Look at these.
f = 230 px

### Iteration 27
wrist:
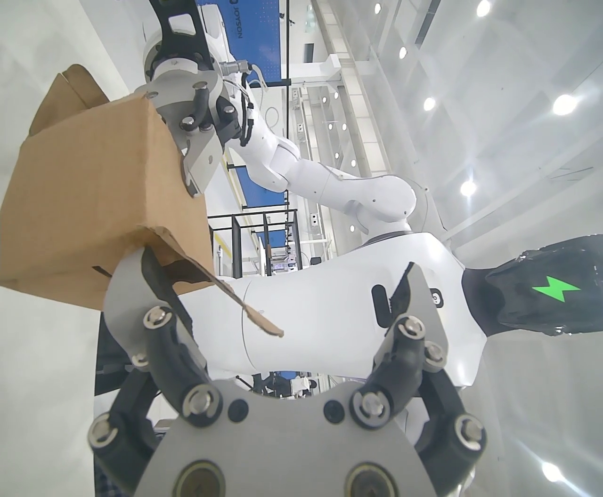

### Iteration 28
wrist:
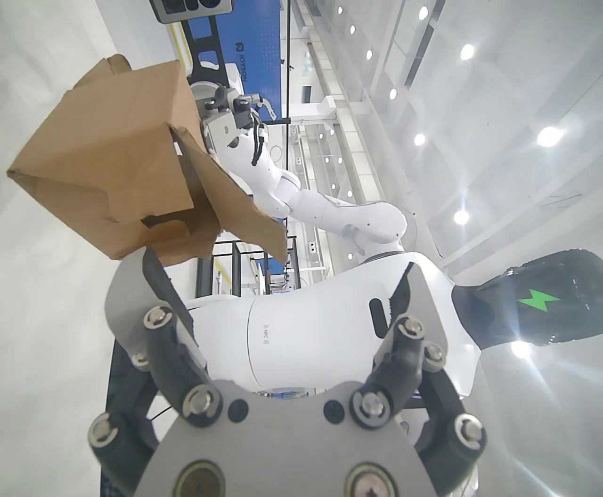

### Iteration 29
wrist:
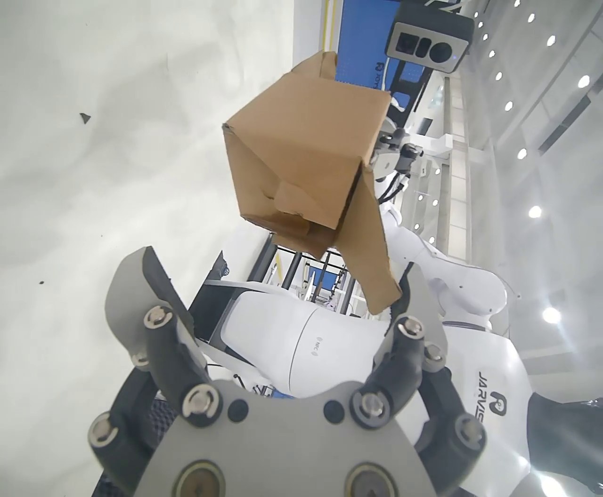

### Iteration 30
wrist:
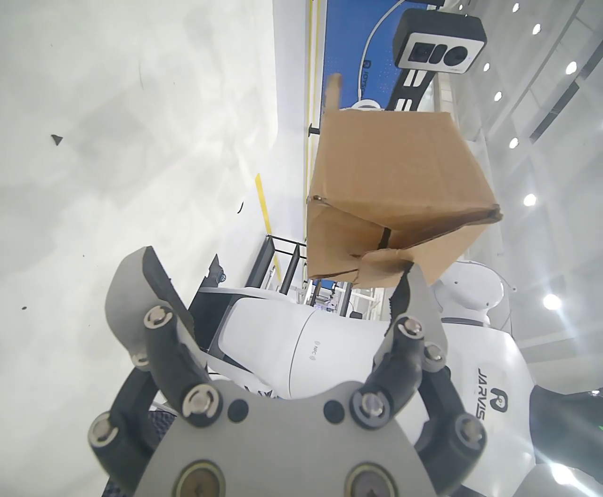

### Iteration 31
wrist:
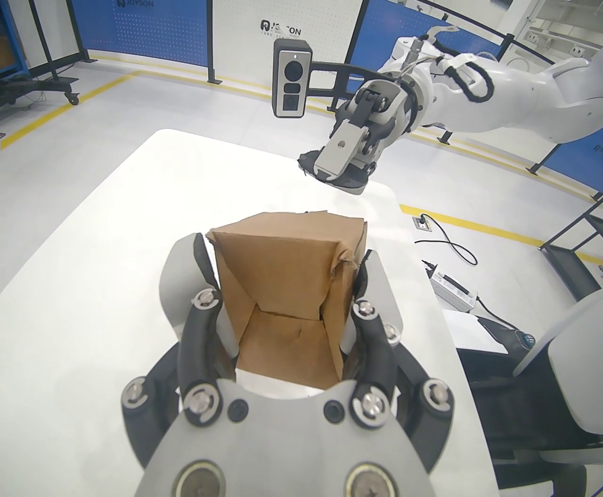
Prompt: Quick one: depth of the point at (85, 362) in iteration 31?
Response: It's 21 centimeters away.

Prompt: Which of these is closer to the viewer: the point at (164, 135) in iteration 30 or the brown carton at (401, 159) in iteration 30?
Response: Looks like the brown carton at (401, 159) in iteration 30.

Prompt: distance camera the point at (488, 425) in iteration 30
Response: I'd say 30 centimeters.

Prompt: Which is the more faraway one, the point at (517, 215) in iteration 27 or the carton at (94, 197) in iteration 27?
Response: Probably the point at (517, 215) in iteration 27.

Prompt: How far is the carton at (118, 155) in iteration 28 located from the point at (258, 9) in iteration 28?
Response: ~303 centimeters

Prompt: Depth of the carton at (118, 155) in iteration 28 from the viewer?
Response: 9 centimeters.

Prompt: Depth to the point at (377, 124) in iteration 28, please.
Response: That's 518 centimeters.

